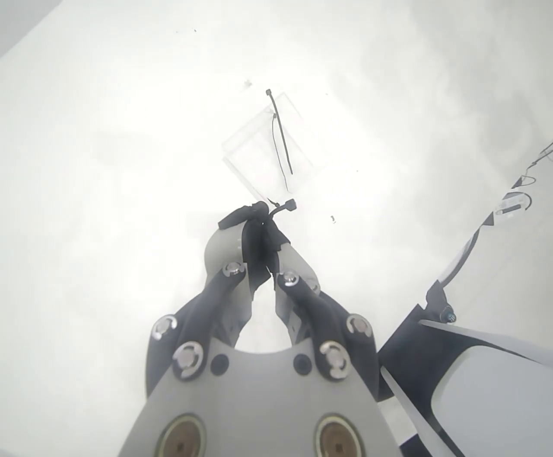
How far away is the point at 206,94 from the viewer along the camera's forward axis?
0.235 metres

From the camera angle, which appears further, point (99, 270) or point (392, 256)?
point (392, 256)

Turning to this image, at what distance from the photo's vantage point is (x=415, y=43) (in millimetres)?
277

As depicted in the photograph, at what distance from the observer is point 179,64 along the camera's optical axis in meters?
0.227

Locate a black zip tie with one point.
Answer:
(286, 207)

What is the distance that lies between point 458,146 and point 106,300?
54.9 cm

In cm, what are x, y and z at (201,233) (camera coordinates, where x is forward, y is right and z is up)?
(24.8, -8.4, -0.8)

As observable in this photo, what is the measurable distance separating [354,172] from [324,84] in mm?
124

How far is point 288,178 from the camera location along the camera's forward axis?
0.262 meters

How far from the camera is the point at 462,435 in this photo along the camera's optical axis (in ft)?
0.854

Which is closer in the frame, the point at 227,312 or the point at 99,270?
the point at 227,312

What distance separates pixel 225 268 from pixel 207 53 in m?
0.271

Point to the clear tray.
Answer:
[248,144]

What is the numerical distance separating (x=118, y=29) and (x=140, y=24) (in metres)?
0.024

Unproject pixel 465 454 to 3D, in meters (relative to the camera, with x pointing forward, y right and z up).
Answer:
(0.252, 0.262, -0.298)

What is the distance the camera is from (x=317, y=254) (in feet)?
0.914

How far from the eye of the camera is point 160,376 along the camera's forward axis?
2.41 inches

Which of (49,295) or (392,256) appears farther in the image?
(392,256)

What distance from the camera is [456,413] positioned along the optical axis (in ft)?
0.905
